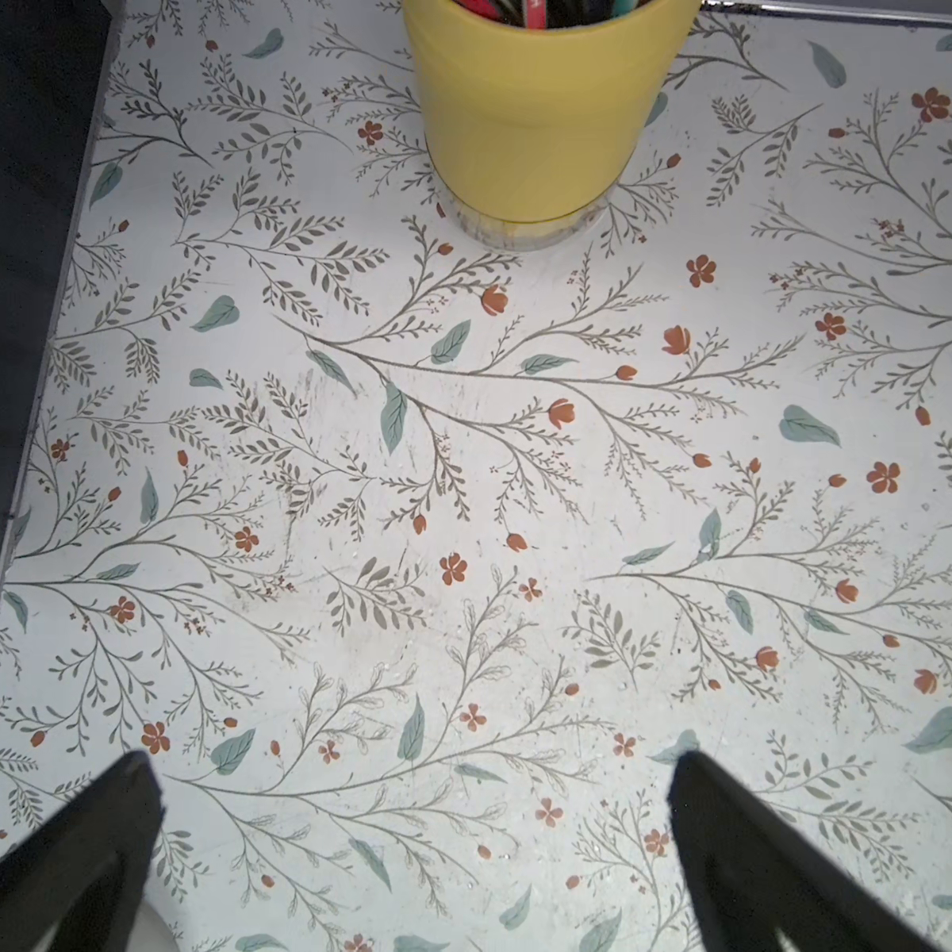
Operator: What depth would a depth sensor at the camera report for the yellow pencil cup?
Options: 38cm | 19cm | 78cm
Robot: 19cm
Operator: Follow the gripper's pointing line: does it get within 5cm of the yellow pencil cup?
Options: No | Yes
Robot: No
